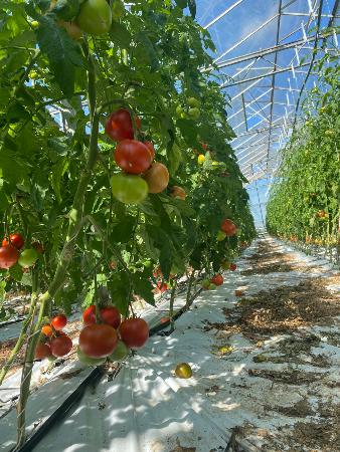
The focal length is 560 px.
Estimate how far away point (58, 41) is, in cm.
94.8
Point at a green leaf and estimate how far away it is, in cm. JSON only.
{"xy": [59, 53], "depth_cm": 94.7}
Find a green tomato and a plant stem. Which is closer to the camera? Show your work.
Green tomato: at (129, 188), depth ≈ 106.4 cm
Plant stem: at (67, 247), depth ≈ 120.5 cm
Comparison: 106.4 < 120.5
Answer: green tomato
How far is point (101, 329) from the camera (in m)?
1.189
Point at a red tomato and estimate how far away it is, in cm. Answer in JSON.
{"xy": [98, 341], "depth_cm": 117.9}
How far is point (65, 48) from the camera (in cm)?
94.8
